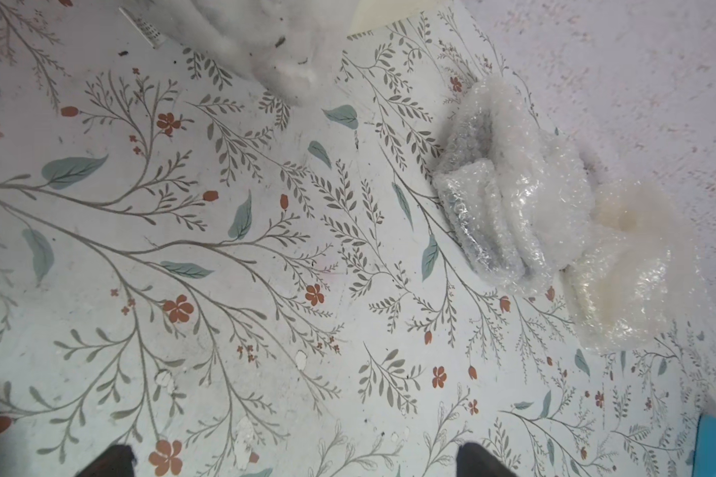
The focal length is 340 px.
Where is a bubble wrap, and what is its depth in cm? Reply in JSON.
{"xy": [511, 177], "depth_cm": 26.5}
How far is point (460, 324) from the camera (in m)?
0.274
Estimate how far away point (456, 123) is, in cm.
30.1
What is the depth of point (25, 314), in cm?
16.4
